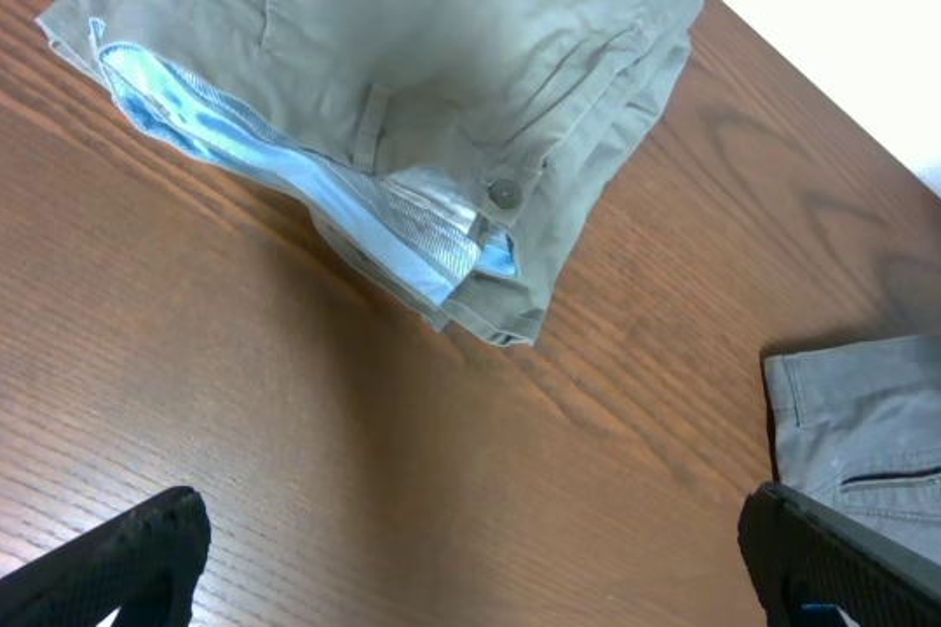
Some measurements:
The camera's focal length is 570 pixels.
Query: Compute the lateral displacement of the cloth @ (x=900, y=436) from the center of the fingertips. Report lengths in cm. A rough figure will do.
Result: right 30 centimeters
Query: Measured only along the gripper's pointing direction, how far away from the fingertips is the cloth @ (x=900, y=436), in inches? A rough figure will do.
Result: 10 inches
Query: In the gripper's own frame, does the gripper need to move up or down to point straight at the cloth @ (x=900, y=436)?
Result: down
